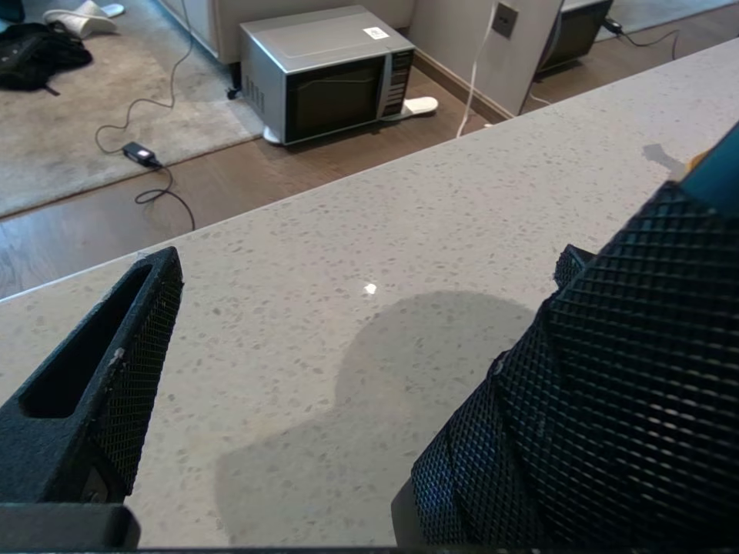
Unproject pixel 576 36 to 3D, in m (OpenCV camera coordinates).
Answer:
(0.838, -0.980, 2.112)

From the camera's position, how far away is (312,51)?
1490 mm

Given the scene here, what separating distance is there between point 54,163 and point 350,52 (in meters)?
0.951

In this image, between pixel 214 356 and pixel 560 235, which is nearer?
pixel 214 356

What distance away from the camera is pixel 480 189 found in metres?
0.322

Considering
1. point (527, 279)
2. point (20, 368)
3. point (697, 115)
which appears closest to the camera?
point (20, 368)

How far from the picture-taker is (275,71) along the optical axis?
1.443 metres

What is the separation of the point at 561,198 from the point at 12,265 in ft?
4.376

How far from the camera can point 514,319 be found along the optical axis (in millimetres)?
259

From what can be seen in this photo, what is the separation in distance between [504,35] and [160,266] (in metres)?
1.892

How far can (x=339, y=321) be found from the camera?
0.790 ft

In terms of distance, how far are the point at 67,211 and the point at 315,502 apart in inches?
55.54

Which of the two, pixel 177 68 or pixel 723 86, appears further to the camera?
pixel 177 68

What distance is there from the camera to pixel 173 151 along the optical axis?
1525 millimetres

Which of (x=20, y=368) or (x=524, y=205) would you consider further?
(x=524, y=205)

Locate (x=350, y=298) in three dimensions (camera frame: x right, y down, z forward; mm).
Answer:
(-10, 11, 251)

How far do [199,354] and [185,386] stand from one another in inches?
0.64

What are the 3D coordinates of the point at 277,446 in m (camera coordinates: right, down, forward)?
(-0.038, 0.069, 0.200)

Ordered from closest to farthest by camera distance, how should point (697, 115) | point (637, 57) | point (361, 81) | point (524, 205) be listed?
1. point (524, 205)
2. point (697, 115)
3. point (361, 81)
4. point (637, 57)

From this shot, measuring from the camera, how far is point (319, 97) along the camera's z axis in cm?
151.4

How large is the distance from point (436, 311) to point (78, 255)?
1257mm

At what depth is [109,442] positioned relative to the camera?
2.37 inches

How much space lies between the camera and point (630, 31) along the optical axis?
8.072 feet
